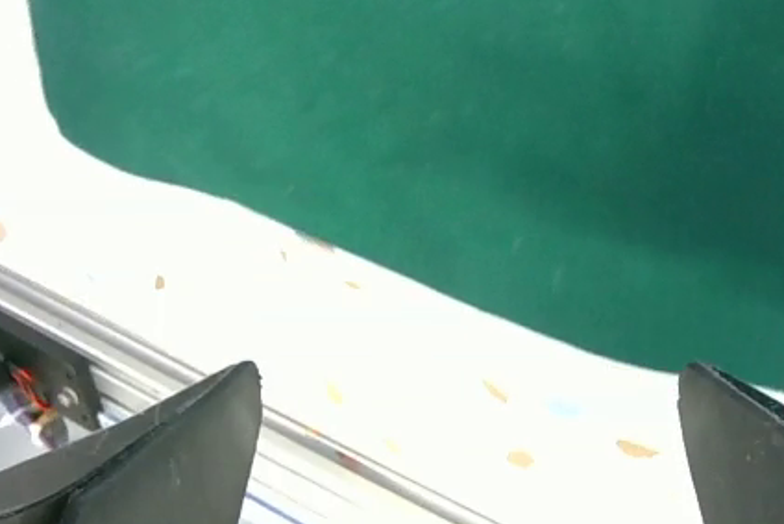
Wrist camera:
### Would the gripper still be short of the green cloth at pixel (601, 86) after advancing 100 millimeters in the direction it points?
Nope.

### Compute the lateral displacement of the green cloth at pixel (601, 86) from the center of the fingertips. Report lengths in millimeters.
right by 30

